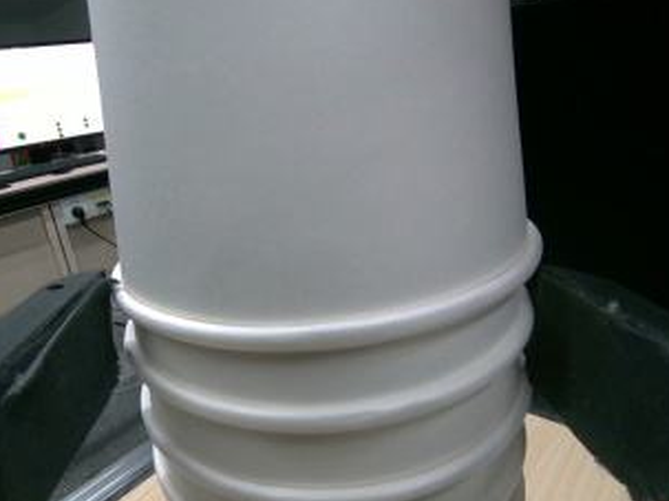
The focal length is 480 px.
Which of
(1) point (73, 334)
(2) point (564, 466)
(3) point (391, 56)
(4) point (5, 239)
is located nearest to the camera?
(3) point (391, 56)

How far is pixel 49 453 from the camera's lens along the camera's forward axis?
0.221 feet

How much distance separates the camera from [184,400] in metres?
0.066

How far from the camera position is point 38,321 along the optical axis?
2.76 inches

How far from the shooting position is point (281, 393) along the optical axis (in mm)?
61

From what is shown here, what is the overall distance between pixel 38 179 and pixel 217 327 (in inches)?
54.01

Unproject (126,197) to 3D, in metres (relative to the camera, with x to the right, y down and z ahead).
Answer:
(-0.029, -0.007, 0.064)

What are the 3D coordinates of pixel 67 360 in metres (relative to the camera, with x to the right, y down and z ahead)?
(-0.043, 0.018, 0.072)

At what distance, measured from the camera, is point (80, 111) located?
5.308 feet

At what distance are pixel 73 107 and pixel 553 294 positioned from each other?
1.869m

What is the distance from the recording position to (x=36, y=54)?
1.501 meters

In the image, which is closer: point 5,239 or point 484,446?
point 484,446

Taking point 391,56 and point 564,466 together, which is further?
point 564,466

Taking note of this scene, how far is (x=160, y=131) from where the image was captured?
0.056 m

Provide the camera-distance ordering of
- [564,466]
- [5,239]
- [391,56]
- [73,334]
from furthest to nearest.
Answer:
[5,239] → [564,466] → [73,334] → [391,56]

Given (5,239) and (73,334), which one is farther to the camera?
(5,239)

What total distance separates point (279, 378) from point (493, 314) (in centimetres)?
3.0

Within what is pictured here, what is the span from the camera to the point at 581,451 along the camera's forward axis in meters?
0.400

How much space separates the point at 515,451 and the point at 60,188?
1.142 m

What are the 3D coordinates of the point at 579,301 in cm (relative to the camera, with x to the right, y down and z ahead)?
(3.9, 0.8, 8.1)

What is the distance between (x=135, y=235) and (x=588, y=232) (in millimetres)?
983

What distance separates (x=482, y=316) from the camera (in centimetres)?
6.5
